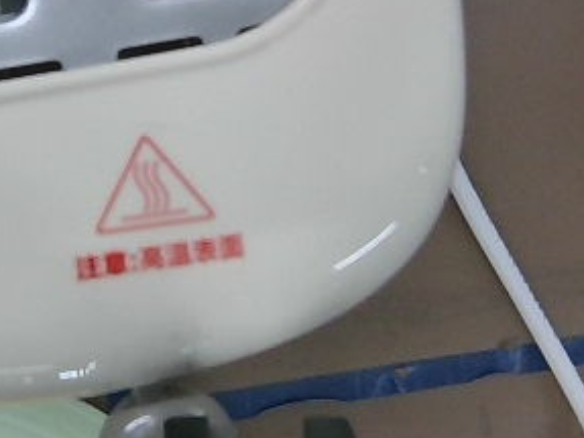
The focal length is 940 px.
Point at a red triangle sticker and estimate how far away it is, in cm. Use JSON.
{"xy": [153, 196], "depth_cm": 14.0}
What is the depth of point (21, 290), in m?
0.138
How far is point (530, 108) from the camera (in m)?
0.317
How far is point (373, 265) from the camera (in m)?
0.149
